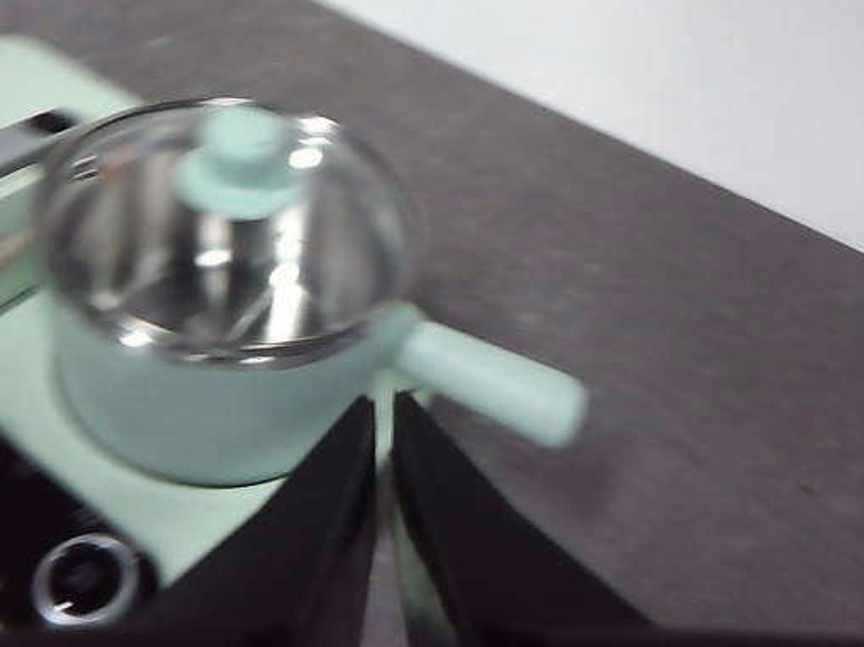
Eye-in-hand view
- lateral gap to the lid near [282, 260]: 4.6 cm to the left
